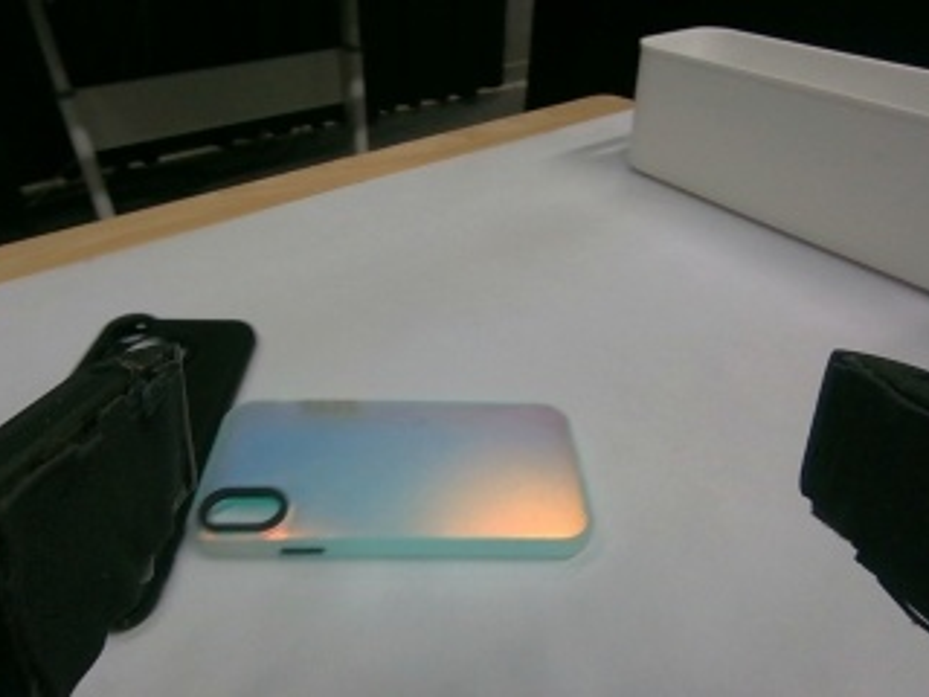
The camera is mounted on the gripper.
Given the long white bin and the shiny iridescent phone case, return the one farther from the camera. The long white bin
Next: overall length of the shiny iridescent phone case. 14.2 centimeters
